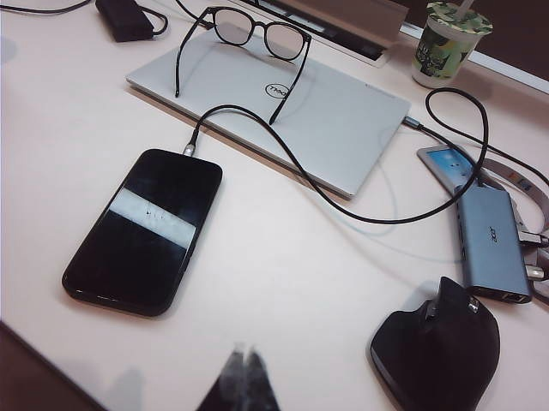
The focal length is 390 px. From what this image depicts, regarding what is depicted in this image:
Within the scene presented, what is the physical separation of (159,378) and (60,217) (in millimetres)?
164

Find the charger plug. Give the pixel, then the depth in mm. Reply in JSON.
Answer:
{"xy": [189, 150], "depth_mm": 396}

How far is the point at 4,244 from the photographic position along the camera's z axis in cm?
30.5

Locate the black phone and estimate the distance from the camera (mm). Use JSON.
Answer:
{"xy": [141, 229], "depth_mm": 323}

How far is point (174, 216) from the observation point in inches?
13.29

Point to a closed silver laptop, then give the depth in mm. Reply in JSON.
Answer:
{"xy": [274, 103], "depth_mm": 469}

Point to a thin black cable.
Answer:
(343,211)

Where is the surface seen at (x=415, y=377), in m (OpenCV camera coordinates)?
(0.092, 0.117, 0.266)

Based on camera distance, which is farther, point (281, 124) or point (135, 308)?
point (281, 124)

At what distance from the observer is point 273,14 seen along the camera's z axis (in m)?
0.659

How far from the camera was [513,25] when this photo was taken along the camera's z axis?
0.592m

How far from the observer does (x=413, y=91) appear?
1.864 feet

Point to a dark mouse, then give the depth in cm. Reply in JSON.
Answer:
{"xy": [437, 351], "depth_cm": 26.3}

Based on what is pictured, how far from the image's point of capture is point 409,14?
2.179 feet

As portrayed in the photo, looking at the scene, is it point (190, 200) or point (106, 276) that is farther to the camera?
point (190, 200)

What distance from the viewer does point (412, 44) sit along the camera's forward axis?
670 mm

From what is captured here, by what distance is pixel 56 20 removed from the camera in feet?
1.737

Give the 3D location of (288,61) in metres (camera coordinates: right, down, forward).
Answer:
(0.012, -0.196, 0.535)

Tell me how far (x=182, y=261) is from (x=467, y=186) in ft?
0.963

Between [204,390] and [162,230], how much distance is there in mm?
130

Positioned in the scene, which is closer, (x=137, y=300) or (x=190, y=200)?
(x=137, y=300)

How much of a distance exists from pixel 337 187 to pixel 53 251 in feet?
0.844
